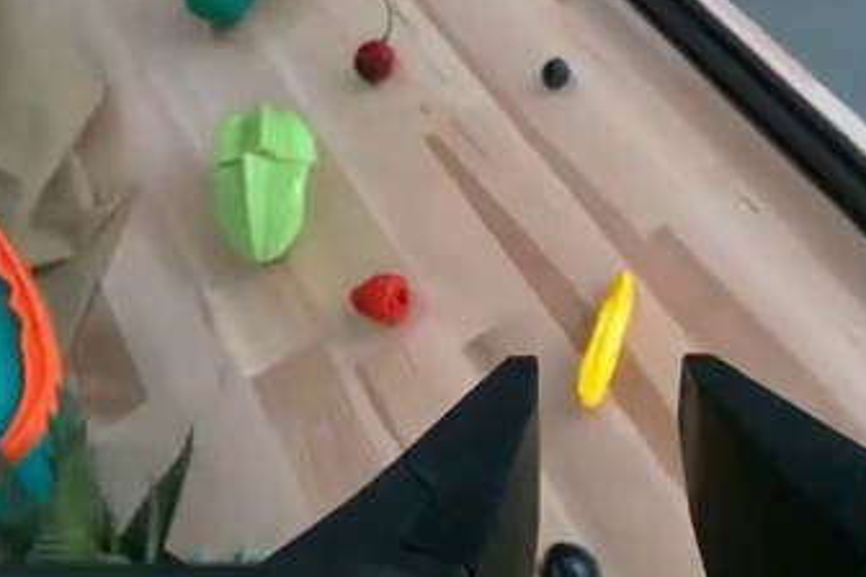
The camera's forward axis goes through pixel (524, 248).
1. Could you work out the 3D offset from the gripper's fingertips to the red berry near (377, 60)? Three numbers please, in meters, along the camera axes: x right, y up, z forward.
-0.098, 0.121, 0.347
